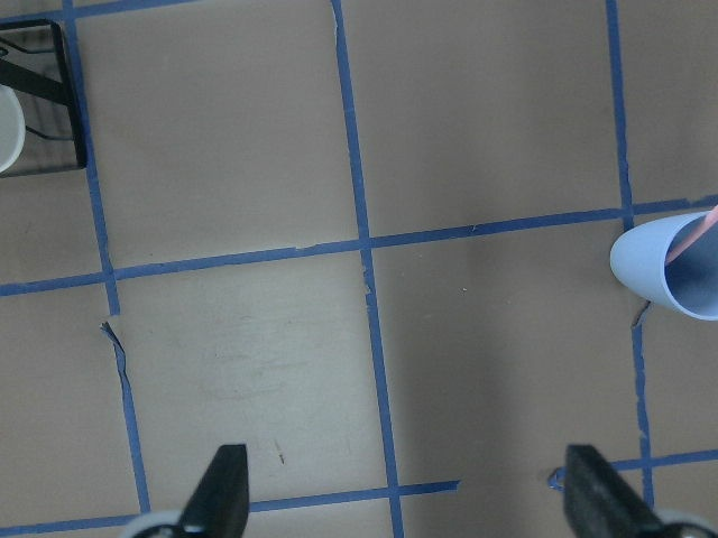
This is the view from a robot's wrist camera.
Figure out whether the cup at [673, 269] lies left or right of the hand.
right
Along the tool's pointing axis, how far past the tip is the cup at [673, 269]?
31.1 cm
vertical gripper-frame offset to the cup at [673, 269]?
2.6 cm up
